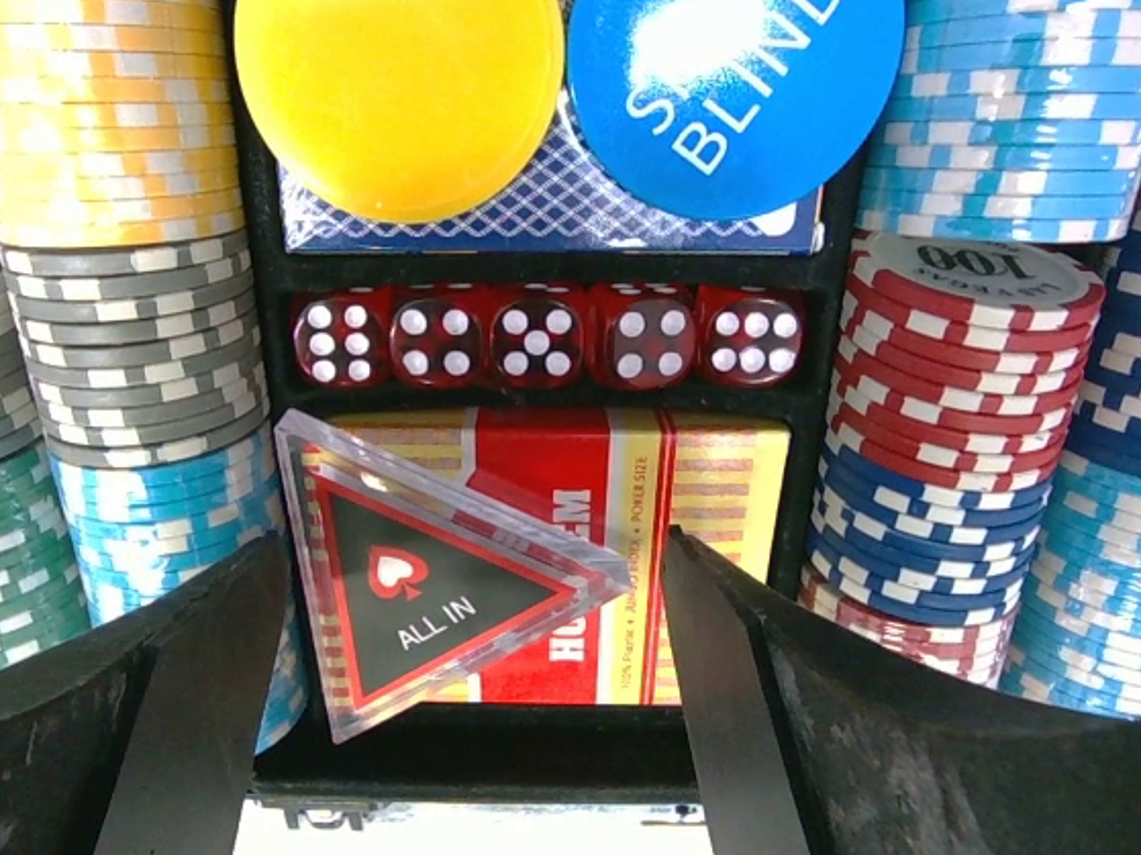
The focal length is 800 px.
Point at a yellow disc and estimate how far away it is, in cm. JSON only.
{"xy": [403, 74], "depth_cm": 12.2}
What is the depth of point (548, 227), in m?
0.135
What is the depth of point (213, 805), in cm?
11.2
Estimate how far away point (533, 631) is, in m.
0.158
